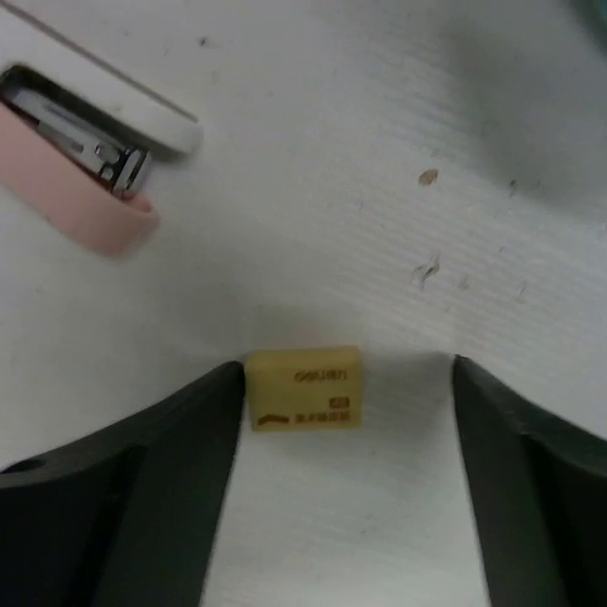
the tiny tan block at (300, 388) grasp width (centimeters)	2.3
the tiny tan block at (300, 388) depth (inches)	5.6
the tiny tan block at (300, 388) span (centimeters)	3.2
